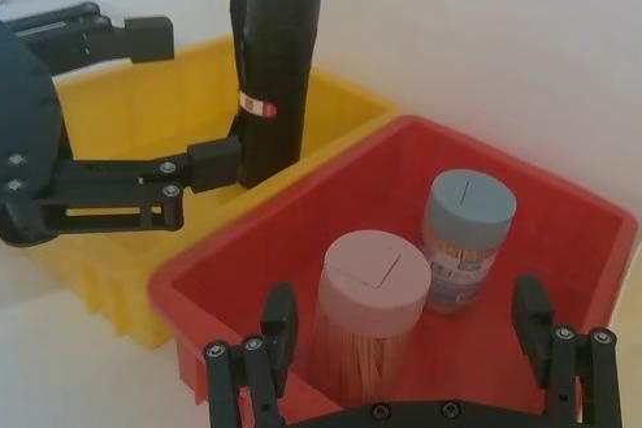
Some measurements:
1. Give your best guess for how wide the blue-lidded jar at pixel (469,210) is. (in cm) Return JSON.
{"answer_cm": 4.5}
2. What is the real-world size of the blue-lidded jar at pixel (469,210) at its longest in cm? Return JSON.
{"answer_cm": 8.9}
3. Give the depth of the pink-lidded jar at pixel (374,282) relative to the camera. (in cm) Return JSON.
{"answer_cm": 22.2}
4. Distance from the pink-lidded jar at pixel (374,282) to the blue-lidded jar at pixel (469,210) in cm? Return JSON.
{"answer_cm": 8.0}
